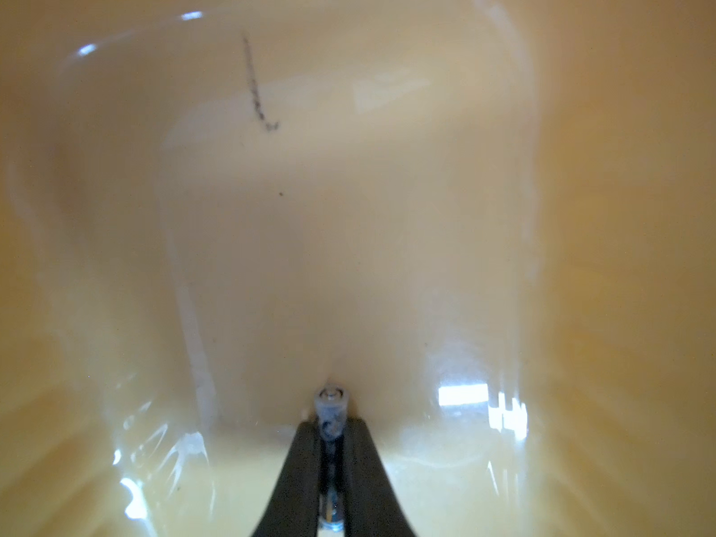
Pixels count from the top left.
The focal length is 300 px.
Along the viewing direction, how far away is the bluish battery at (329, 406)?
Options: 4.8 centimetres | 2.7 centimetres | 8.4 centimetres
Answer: 8.4 centimetres
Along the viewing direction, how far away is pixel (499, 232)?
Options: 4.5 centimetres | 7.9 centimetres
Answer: 7.9 centimetres
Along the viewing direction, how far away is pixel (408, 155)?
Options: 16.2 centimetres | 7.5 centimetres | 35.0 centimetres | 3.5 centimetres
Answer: 7.5 centimetres
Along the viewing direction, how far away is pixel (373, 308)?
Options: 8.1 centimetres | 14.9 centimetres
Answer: 8.1 centimetres
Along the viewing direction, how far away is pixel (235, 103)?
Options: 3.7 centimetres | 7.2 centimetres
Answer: 7.2 centimetres
